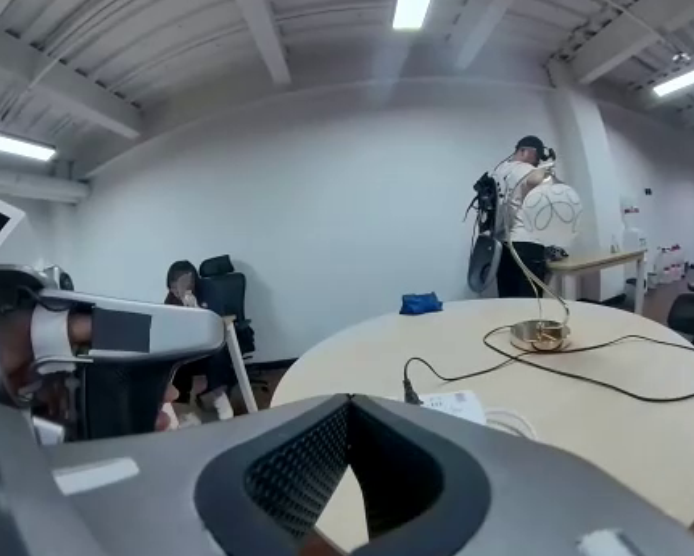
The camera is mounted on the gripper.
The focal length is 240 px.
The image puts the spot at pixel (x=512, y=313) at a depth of 2.2 feet.
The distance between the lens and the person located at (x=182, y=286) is 4.0 feet.
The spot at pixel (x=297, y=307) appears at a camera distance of 6.6 feet.
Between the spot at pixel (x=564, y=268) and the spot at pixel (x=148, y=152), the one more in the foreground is the spot at pixel (x=564, y=268).
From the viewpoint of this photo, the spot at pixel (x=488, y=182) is 4.5 feet away.
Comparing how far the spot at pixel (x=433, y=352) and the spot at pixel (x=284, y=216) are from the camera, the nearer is the spot at pixel (x=433, y=352).
